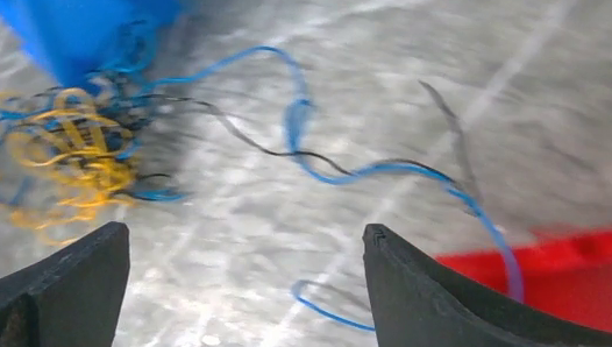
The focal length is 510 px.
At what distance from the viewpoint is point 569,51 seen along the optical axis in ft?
0.843

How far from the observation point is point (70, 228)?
0.324 m

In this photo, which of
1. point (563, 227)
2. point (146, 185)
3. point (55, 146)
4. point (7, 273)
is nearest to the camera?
point (563, 227)

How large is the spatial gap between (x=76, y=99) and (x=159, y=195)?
7.7 centimetres

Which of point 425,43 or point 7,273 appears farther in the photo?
point 7,273

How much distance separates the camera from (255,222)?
11.51 inches

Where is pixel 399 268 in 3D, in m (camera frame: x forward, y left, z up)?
(0.112, -0.020, -0.020)

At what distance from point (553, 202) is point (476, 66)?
7.7cm

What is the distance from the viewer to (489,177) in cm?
26.3

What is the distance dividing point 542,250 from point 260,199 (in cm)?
15.3

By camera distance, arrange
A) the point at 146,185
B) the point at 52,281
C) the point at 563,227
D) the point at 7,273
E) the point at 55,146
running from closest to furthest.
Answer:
the point at 52,281 < the point at 563,227 < the point at 55,146 < the point at 146,185 < the point at 7,273

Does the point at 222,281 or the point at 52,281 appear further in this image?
the point at 222,281

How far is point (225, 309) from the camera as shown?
0.966 feet

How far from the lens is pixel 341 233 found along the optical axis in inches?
11.02

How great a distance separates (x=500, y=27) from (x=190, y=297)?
0.748 ft

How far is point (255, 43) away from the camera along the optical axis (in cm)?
29.7

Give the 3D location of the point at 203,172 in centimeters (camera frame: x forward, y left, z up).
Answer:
(30.1, 6.3, 0.0)

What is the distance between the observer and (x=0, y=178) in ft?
1.115

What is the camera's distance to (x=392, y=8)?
0.914 ft

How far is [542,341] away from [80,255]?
0.091m

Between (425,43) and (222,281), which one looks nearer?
(425,43)

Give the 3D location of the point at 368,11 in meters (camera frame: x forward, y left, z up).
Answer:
(0.282, -0.034, 0.090)

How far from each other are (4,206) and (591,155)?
361mm
